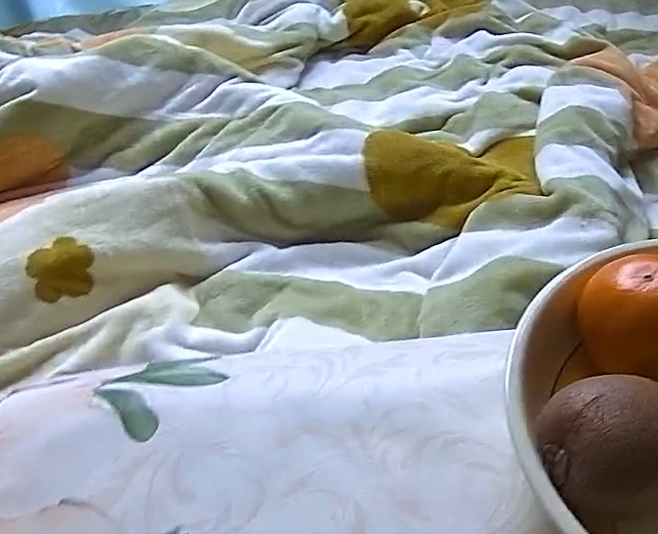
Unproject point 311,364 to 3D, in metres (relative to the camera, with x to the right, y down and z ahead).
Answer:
(-0.008, 0.044, 0.325)

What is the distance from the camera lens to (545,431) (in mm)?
236

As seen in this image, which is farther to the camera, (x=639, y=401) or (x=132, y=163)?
(x=132, y=163)

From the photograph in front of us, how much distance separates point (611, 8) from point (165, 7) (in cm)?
71.0

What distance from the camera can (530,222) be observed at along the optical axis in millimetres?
583

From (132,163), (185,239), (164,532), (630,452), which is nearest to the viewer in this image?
(630,452)

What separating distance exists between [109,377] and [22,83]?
1.810 ft

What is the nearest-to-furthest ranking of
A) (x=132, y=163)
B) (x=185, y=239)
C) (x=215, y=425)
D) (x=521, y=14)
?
(x=215, y=425), (x=185, y=239), (x=132, y=163), (x=521, y=14)

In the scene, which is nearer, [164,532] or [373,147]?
[164,532]

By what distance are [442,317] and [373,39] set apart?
605 mm

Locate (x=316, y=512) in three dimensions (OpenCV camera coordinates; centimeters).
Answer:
(-0.6, 9.1, 26.1)

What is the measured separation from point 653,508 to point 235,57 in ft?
2.69

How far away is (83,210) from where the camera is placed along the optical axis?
66.8 centimetres

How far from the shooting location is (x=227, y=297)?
2.070 ft

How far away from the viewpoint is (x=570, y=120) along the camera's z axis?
27.75 inches

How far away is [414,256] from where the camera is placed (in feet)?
2.11

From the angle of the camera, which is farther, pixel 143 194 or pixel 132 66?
pixel 132 66

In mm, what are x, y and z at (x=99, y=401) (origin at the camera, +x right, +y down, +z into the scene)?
(-105, 57, 314)

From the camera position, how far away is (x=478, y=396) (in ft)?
0.97

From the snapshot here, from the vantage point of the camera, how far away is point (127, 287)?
0.64m

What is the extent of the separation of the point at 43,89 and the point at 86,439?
57.1 cm

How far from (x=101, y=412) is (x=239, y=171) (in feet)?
1.38

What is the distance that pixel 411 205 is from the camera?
0.67 m
